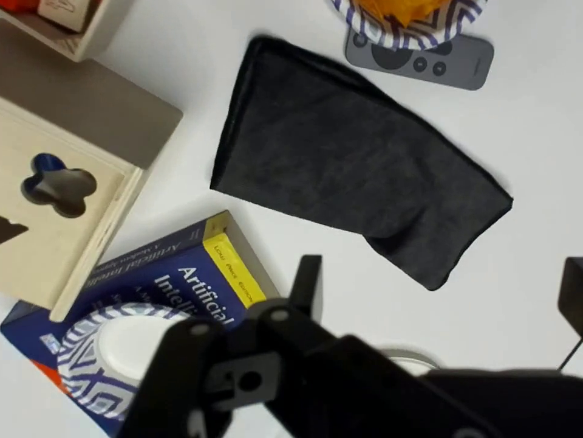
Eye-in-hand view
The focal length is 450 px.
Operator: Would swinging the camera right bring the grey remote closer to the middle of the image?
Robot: yes
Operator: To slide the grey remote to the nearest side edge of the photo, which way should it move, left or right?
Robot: right
